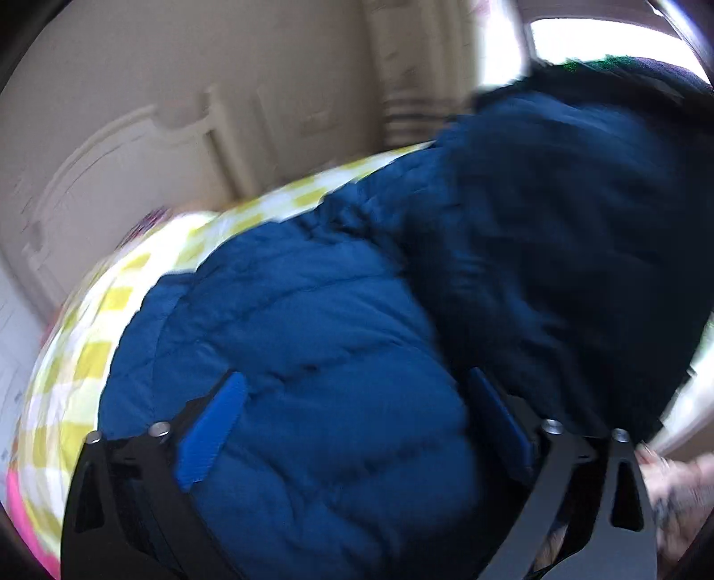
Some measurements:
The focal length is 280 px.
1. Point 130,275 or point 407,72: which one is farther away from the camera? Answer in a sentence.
It's point 407,72.
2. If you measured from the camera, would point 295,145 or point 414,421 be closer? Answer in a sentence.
Point 414,421 is nearer.
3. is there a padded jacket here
yes
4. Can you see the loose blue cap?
no
